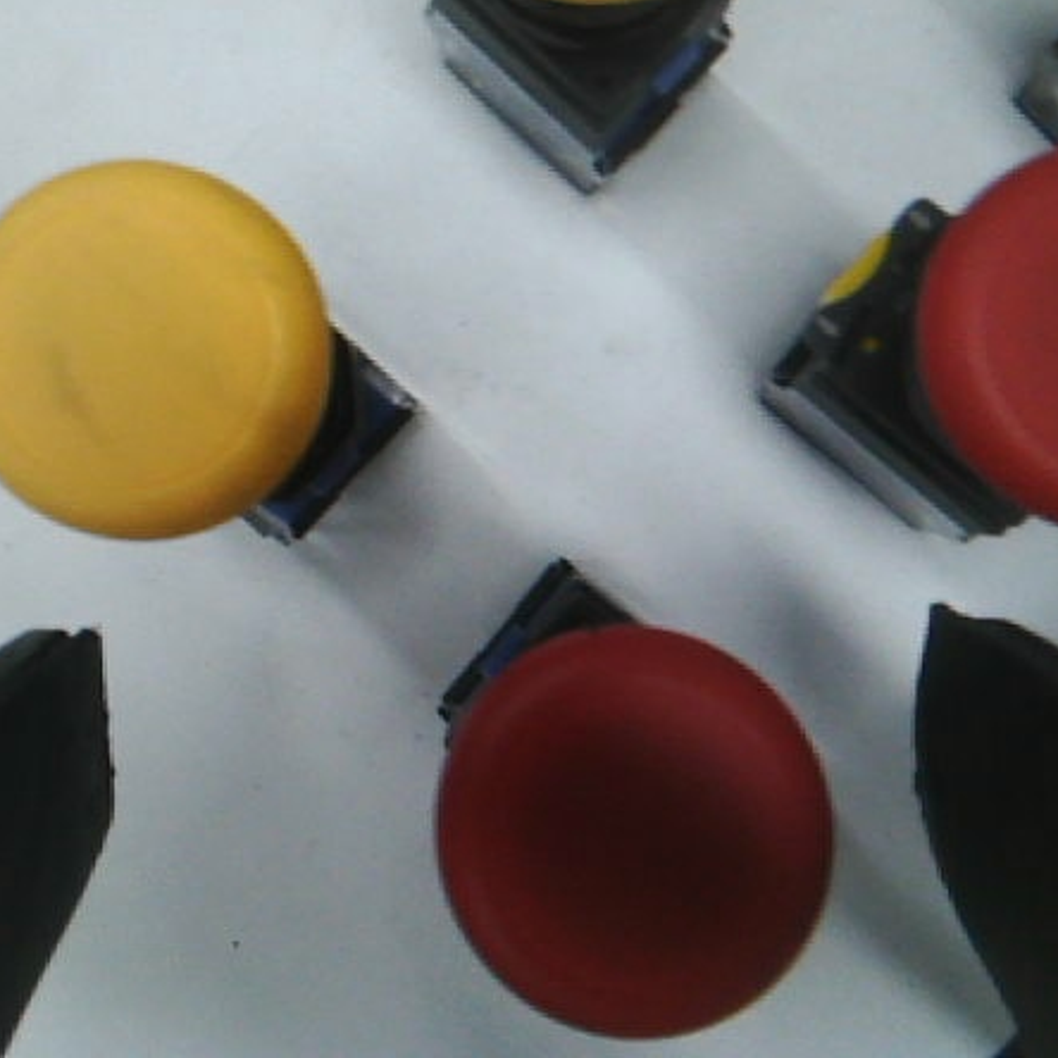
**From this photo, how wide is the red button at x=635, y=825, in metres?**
0.04 metres

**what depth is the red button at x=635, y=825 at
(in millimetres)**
114 millimetres

